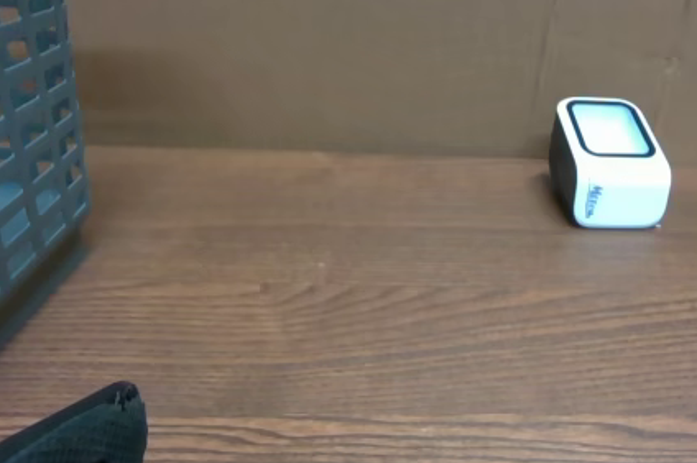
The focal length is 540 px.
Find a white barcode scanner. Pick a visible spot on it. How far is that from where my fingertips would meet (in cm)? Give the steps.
Where the fingertips would meet: at (415, 411), depth ~ 9.5 cm
White barcode scanner: at (609, 166), depth ~ 47.5 cm
Forward = object depth - fingertip depth = 47.5 - 9.5 = 38.0 cm
Right of the fingertips ~ 16.9 cm
Down from the fingertips ~ -8.4 cm
Straight-line distance = sqrt(forward**2 + right**2 + down**2) = sqrt(38.0**2 + 16.9**2 + (-8.4)**2) = 42.4 cm
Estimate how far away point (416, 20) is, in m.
0.564
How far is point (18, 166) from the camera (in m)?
0.308
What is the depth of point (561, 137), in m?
0.521
